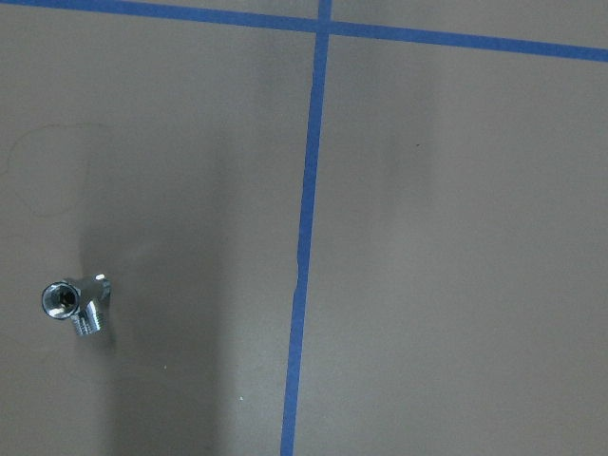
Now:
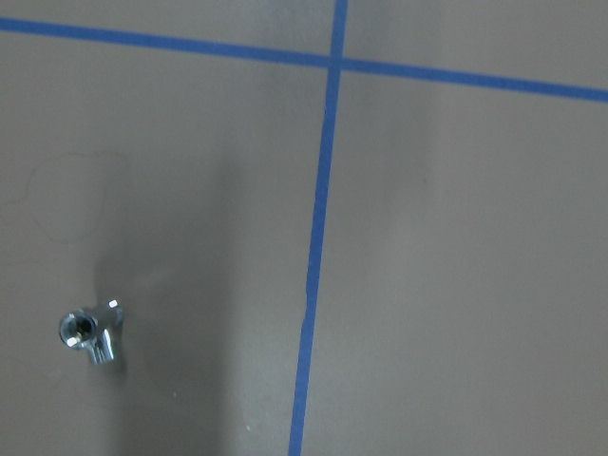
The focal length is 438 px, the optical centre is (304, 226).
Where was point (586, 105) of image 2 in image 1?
[584, 67]
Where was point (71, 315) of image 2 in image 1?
[54, 286]
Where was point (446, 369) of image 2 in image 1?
[440, 339]
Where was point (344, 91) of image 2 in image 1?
[332, 55]
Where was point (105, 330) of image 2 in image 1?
[91, 301]
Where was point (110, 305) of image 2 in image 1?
[96, 278]
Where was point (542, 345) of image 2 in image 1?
[539, 314]
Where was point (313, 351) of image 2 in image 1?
[305, 322]
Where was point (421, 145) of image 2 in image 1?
[413, 111]
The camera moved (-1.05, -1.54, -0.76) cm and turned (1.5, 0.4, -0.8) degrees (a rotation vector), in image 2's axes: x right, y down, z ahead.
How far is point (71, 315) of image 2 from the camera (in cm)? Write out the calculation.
Match in image 1: (54, 286)
Lens distortion: small
Corrected for the turn = (54, 286) rotated by (-1.5, -0.4, 0.8) degrees = (48, 294)
Parallax in x = 48 - 71 = -23 px
Pixels from centre = 48 - 304 = -256 px
Depth = (focal length × move right - pixels from centre × move ahead) / parallax = (438 × (-1.05) - (-256) × (-0.76)) / (-23) = (-459.9 - 194.56) / (-23) = -654.46 / (-23) = 28.5 cm
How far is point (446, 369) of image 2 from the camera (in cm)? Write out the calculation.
Match in image 1: (440, 339)
Lens distortion: small
Corrected for the turn = (440, 339) rotated by (-1.5, -0.4, 0.8) degrees = (436, 353)
Parallax in y = 353 - 369 = -16 px
Pixels from centre = 353 - 226 = 127 px
Depth = (focal length × move down - pixels from centre × move ahead) / parallax = (438 × (-1.54) - 127 × (-0.76)) / (-16) = (-674.52 - (-96.52)) / (-16) = -578 / (-16) = 36.1 cm
